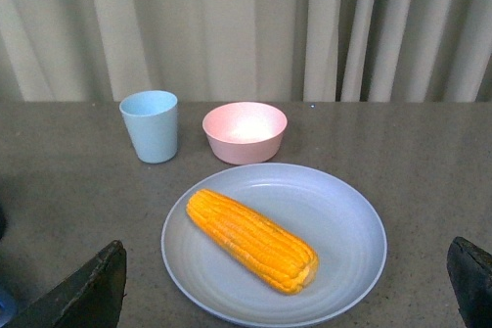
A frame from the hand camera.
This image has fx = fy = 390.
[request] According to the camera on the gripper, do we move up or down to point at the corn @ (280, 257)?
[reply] down
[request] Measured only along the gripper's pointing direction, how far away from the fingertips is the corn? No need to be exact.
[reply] 184 mm
